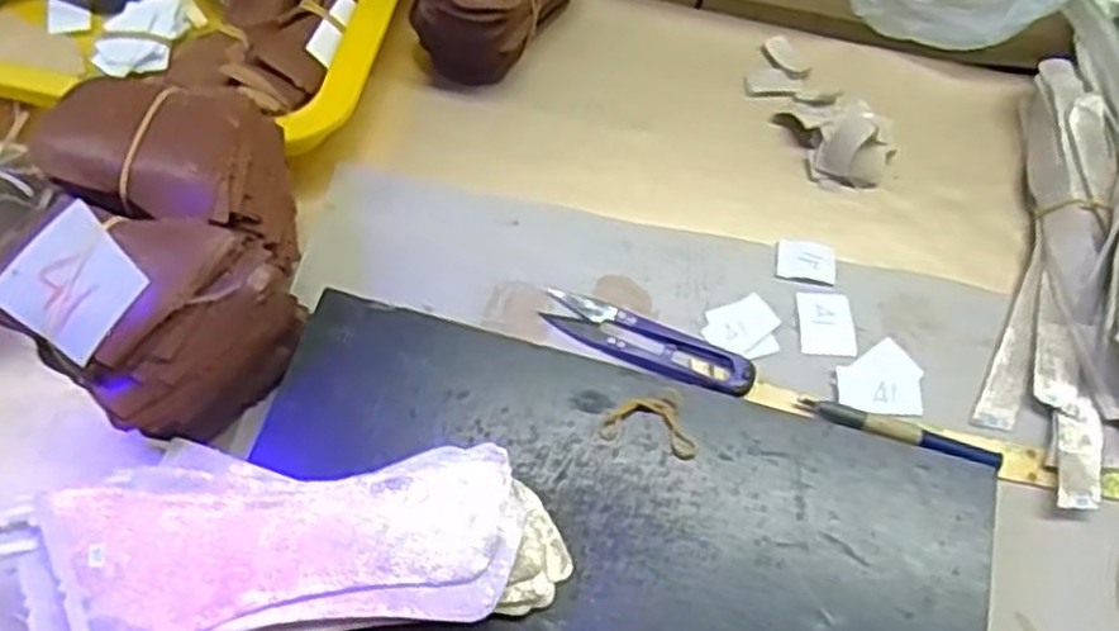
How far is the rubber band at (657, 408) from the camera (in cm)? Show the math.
Opposite edges: (600, 424), (697, 450)
Physical span: about 4.3 cm
Span in pixels = sqrt((697 - 600)^2 + (450 - 424)^2) = 100 px
Focal length: about 930 px
Distance from the camera = focal length * physical span / span in pixels = 930 * 4.3 / 100 = 40.0 cm
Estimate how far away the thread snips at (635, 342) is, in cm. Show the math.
Opposite edges: (544, 291), (756, 374)
Physical span: about 10.6 cm
Span in pixels = sqrt((756 - 544)^2 + (374 - 291)^2) = 228 px
Distance from the camera = focal length * physical span / span in pixels = 930 * 10.6 / 228 = 43.2 cm
